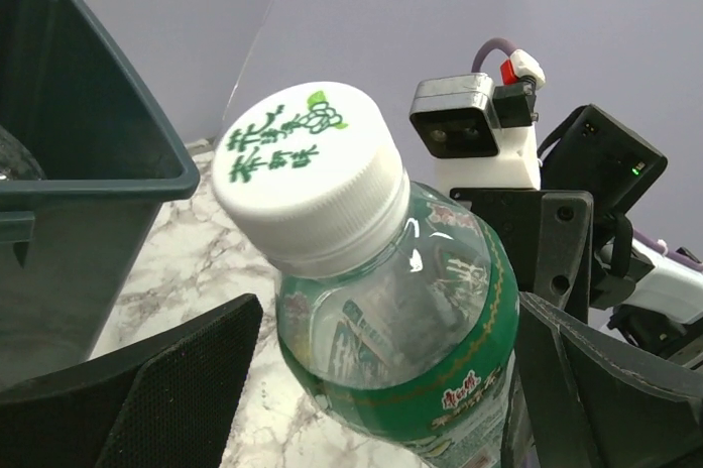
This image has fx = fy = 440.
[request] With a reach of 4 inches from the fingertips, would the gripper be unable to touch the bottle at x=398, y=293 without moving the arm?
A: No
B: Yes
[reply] A: No
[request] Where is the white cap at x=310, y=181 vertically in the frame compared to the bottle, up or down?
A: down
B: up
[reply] B: up
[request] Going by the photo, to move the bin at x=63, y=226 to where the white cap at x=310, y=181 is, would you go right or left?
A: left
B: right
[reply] B: right
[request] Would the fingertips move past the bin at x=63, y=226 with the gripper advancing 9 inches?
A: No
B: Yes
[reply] B: Yes
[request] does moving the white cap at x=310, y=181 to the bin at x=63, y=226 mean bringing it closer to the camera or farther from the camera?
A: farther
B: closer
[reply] A: farther
